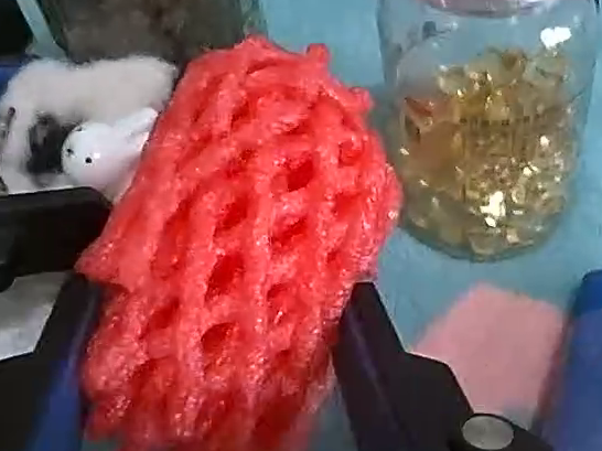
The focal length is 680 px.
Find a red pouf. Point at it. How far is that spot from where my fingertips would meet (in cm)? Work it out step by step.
Where the fingertips would meet: at (218, 316), depth ≈ 12.9 cm
Red pouf: at (240, 239), depth ≈ 10.3 cm
Ahead = object depth - fingertip depth = 10.3 - 12.9 = -2.6 cm
Right of the fingertips ≈ 0.3 cm
Down from the fingertips ≈ -2.0 cm
Total distance = sqrt(ahead^2 + right^2 + down^2) = sqrt((-2.6)^2 + 0.3^2 + (-2.0)^2) = 3.3 cm
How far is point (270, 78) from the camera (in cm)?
11.8
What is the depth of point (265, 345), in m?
0.099
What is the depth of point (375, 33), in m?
0.206
